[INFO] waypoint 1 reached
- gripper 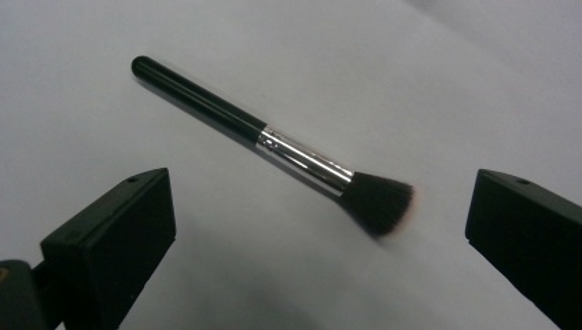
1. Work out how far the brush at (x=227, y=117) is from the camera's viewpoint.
Maybe 14.0 centimetres.
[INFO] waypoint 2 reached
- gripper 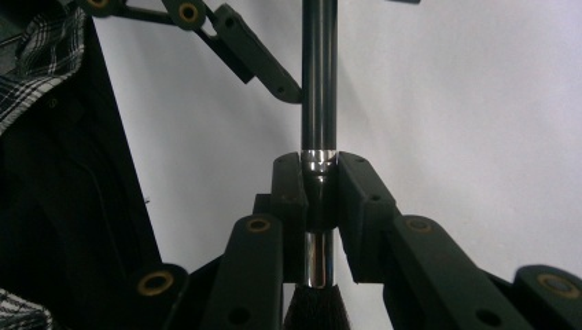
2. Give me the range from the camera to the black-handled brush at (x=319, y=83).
The depth is 8.9 centimetres.
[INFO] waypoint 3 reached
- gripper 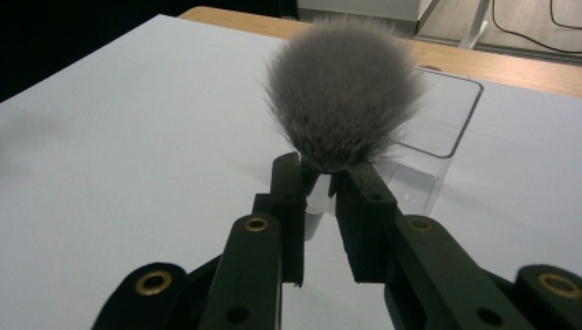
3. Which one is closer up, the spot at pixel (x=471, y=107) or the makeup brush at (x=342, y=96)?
It looks like the makeup brush at (x=342, y=96) is nearer.
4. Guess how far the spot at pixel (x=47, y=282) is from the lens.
The spot at pixel (x=47, y=282) sits about 25.7 centimetres away.
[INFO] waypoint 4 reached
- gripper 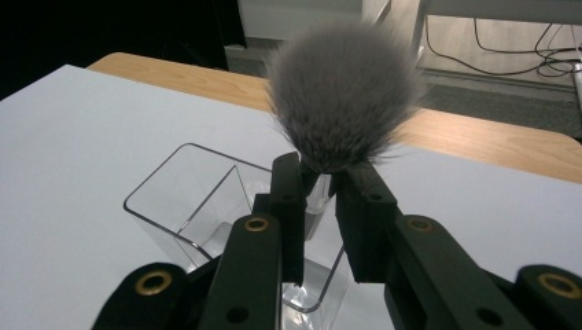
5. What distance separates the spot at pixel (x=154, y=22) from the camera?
About 129.6 centimetres.
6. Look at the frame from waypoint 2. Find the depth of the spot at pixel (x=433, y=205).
The spot at pixel (x=433, y=205) sits about 16.1 centimetres away.
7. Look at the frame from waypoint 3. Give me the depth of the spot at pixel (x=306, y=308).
Maybe 21.4 centimetres.
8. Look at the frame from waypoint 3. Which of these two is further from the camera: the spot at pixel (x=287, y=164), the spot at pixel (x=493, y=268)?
I'd go with the spot at pixel (x=493, y=268).
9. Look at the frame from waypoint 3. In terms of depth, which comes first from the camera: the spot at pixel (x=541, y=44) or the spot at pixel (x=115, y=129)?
The closer one is the spot at pixel (x=115, y=129).
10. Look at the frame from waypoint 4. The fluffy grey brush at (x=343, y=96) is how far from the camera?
It's about 7.4 centimetres away.
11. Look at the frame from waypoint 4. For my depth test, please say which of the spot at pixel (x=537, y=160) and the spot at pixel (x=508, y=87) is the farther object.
The more distant is the spot at pixel (x=508, y=87).
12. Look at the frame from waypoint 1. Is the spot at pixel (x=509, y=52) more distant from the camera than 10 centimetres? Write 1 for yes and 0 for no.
1
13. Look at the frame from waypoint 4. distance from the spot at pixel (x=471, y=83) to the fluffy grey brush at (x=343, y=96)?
roughly 172.6 centimetres
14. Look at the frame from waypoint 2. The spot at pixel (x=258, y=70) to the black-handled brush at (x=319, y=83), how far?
Approximately 2.3 centimetres.
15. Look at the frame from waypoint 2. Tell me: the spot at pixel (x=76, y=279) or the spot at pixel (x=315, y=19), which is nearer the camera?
Looks like the spot at pixel (x=315, y=19).
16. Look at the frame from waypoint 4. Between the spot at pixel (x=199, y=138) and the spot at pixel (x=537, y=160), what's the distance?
I'd say 38.4 centimetres.
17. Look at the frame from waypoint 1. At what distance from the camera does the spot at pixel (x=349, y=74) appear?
It's roughly 15.4 centimetres from the lens.
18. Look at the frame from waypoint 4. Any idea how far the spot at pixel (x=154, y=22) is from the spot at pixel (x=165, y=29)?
approx 6.9 centimetres
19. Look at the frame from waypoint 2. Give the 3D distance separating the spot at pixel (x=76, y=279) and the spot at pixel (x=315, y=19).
Approximately 22.7 centimetres.
